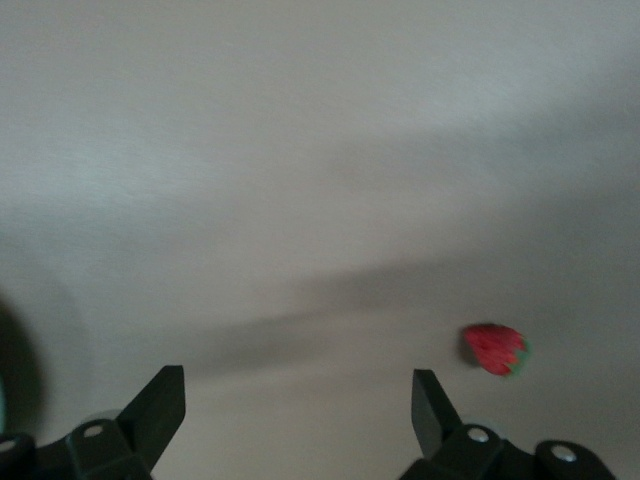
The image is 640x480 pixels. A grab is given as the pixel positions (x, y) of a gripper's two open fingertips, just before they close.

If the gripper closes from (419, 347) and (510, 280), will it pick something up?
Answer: No

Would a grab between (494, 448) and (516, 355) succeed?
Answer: No

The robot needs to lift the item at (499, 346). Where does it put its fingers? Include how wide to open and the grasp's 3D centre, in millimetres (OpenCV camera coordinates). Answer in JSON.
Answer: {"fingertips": [[491, 378], [492, 311]], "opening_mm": 46, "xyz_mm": [109, 65, 249]}

